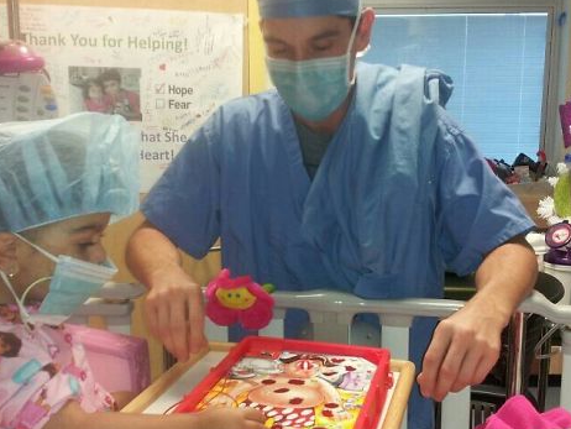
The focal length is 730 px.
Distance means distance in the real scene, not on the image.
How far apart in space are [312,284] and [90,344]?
51 centimetres

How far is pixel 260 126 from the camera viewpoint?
1.71 meters

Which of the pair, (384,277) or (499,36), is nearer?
(384,277)

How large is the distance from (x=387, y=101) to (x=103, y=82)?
3.74ft

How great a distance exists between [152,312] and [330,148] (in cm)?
56

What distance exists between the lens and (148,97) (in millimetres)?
2496

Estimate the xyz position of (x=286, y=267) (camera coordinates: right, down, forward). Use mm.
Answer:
(1, 124, 1709)

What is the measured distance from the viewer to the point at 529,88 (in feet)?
14.9

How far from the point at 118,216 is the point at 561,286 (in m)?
1.76

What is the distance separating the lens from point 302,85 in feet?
5.15

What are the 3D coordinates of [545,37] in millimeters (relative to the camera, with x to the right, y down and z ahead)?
(1585, -1074, 4533)

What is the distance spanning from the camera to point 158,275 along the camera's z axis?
1433 millimetres

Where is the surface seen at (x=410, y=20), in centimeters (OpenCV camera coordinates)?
(77, -118, 455)

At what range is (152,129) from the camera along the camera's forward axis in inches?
99.7

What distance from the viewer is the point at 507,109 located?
15.0 feet

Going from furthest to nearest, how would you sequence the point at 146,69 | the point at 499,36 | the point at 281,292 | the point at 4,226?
the point at 499,36
the point at 146,69
the point at 281,292
the point at 4,226

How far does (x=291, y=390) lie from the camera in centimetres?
117

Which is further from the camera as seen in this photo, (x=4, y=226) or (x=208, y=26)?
(x=208, y=26)

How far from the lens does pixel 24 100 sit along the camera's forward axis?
1.64 metres

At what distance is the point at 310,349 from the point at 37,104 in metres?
0.89

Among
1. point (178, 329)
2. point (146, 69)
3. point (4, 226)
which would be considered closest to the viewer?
point (4, 226)

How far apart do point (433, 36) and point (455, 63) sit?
216 mm

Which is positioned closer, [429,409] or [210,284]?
[210,284]
